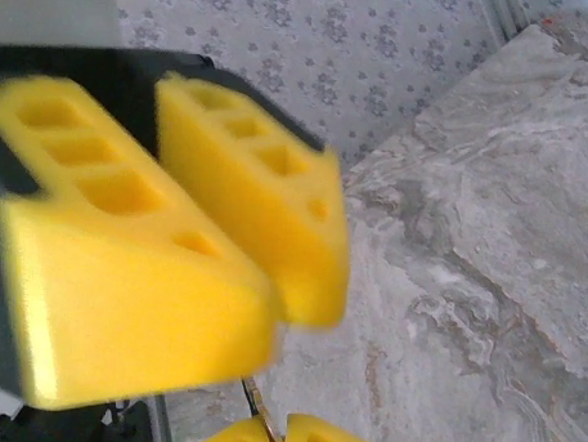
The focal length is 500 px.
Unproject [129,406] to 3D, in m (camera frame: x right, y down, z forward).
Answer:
(-0.194, 0.218, 0.570)

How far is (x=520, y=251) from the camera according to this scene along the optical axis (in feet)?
1.432

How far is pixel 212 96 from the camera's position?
0.112m

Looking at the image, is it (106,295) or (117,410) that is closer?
(106,295)

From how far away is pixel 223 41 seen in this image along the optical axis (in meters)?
0.693

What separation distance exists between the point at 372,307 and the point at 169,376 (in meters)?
0.429

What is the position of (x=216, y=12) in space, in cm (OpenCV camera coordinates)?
(-10.3, -27.5, 67.8)

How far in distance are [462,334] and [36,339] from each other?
15.05 inches

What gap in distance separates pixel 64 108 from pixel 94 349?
0.147ft

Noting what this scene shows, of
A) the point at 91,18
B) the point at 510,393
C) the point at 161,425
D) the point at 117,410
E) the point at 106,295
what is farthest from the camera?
the point at 117,410

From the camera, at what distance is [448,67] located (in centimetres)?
82.3

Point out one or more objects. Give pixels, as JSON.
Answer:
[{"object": "key", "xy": [260, 411]}]

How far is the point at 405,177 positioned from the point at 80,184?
590 mm

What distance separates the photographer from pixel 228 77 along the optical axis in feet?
0.403

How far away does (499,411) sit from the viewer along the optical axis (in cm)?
33.6

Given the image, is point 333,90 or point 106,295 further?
point 333,90

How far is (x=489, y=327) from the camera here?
393 millimetres

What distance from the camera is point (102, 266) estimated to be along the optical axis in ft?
0.216
